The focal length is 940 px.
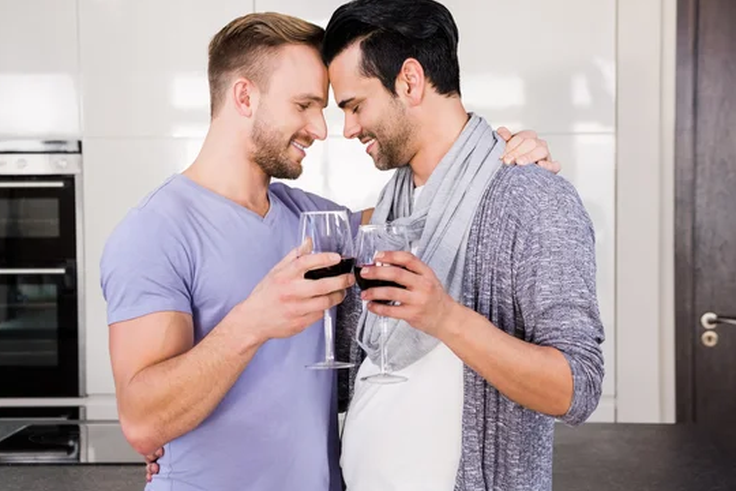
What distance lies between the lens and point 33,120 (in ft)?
11.6

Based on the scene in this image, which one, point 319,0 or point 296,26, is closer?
point 296,26

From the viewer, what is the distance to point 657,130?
3434 millimetres

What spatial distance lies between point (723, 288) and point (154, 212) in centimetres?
254

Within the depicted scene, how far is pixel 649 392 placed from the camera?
136 inches

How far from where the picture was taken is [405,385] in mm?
1657

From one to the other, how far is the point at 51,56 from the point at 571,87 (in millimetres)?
1942

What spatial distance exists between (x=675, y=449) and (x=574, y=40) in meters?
1.77

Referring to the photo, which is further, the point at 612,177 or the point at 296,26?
the point at 612,177

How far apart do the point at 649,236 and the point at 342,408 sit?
1.93 m

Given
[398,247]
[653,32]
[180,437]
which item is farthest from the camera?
[653,32]

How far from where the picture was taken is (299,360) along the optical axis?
164 cm

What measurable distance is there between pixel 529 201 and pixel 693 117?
2.18m

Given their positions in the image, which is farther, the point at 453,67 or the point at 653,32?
the point at 653,32

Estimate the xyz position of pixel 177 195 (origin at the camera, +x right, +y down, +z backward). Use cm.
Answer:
(-34, -9, -165)

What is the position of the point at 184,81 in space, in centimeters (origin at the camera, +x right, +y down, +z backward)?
(-69, -61, -350)

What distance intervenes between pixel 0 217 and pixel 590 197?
87.6 inches

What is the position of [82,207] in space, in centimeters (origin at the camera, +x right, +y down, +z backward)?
(-108, -14, -353)

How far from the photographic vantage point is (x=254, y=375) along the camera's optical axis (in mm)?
1608

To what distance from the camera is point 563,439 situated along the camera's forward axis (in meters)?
2.23

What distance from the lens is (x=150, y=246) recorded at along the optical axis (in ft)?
5.02

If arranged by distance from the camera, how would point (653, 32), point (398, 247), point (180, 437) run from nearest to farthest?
point (398, 247) < point (180, 437) < point (653, 32)

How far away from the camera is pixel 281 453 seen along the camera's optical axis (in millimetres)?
1609
